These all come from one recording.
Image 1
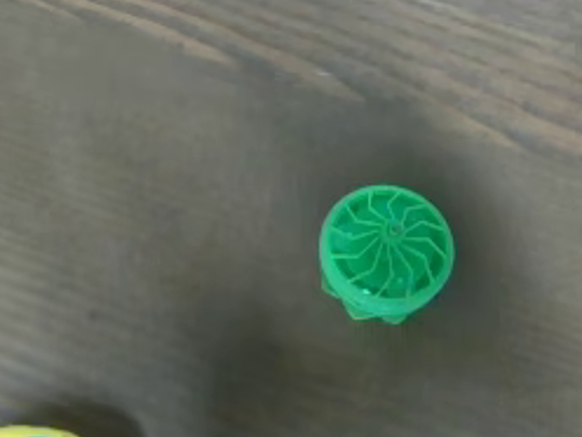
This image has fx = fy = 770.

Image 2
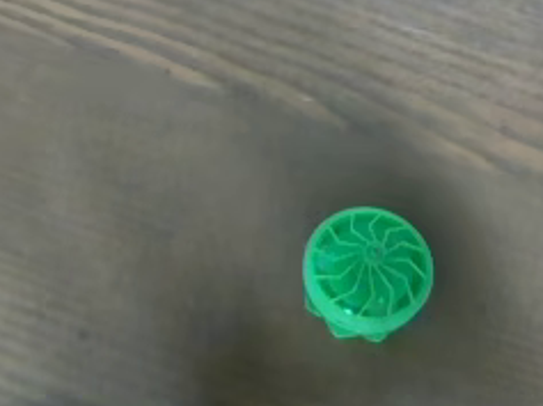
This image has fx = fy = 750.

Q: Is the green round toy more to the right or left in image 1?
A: right
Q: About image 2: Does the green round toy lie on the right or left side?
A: right
